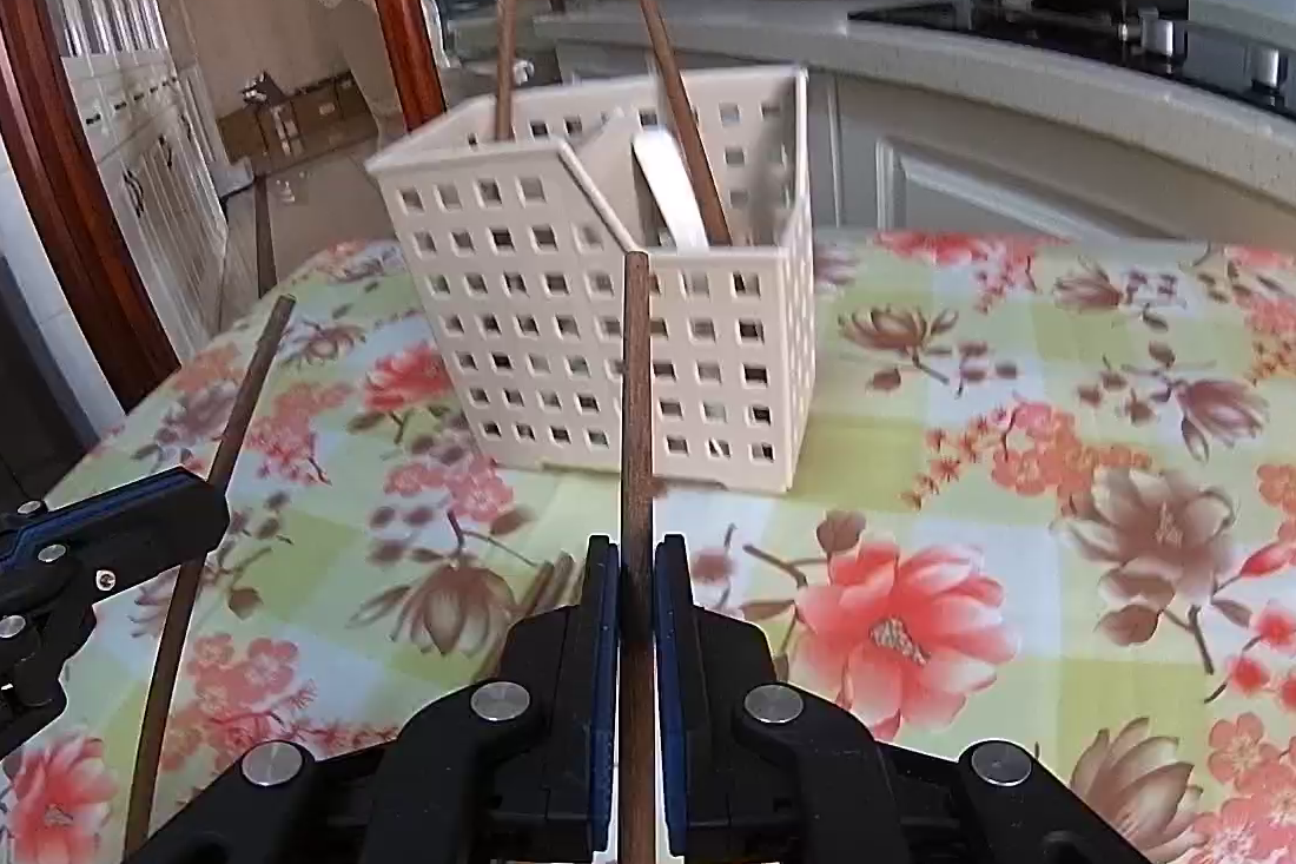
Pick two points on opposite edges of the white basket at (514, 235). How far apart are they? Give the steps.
True size: about 16.2 cm
Edge pixels: (584, 83), (600, 469)
Size in pixels = sqrt((600 - 584)^2 + (469 - 83)^2) = 386 px
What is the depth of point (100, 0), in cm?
156.9
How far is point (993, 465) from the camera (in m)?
0.275
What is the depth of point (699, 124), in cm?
28.0
